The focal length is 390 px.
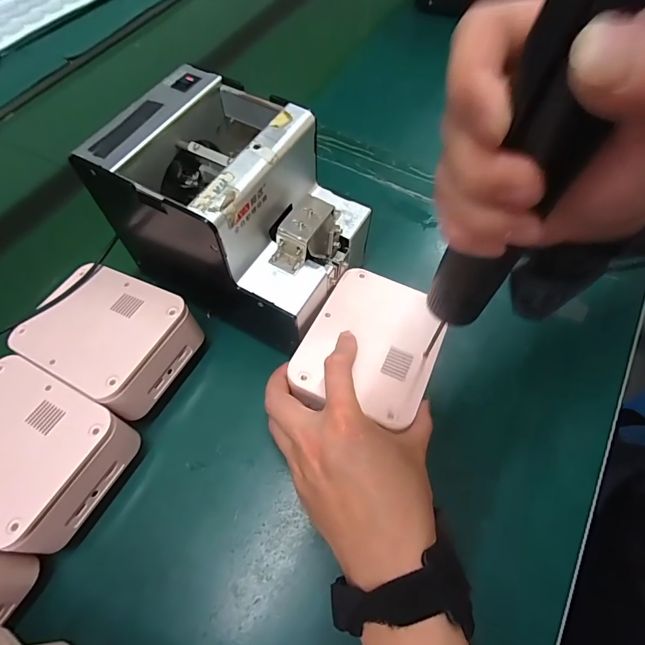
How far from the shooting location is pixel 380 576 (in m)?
0.201

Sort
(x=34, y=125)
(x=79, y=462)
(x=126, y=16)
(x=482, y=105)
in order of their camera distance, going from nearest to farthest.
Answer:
(x=482, y=105), (x=79, y=462), (x=34, y=125), (x=126, y=16)

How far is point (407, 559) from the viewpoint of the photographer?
0.203 m

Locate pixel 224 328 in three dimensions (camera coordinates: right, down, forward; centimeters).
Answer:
(-9.2, 0.7, 36.7)

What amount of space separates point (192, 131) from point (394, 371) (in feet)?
0.795

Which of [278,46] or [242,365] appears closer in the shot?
[242,365]

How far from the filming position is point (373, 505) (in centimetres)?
21.5

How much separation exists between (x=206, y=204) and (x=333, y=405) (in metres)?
0.149

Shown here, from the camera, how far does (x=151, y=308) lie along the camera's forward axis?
1.023 ft

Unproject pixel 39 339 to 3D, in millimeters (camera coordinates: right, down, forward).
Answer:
(-226, 14, 310)

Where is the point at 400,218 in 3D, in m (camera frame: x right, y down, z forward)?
(0.087, -0.115, 0.443)

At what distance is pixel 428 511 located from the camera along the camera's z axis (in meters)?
0.223

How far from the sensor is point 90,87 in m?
0.668

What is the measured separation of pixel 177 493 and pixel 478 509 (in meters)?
0.230

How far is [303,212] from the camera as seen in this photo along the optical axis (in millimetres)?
302

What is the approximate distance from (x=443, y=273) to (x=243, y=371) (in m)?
0.208

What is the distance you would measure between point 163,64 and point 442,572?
856 millimetres

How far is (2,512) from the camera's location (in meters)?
0.235

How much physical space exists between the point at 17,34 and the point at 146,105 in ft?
1.964

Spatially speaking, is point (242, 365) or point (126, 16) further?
point (126, 16)

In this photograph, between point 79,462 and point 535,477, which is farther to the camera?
point 535,477

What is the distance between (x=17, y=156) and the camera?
20.33 inches

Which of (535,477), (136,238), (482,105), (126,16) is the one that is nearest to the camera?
(482,105)
